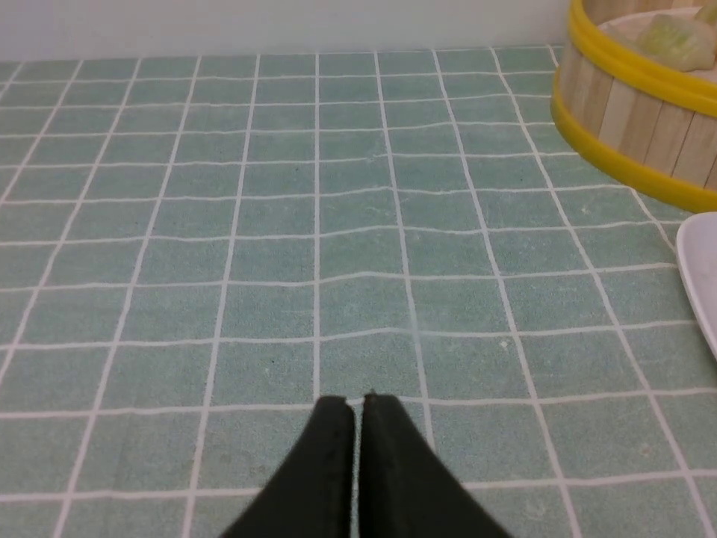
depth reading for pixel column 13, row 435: 268 millimetres.
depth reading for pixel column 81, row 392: 284 millimetres.
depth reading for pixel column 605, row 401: 288 millimetres.
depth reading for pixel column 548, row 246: 365 millimetres.
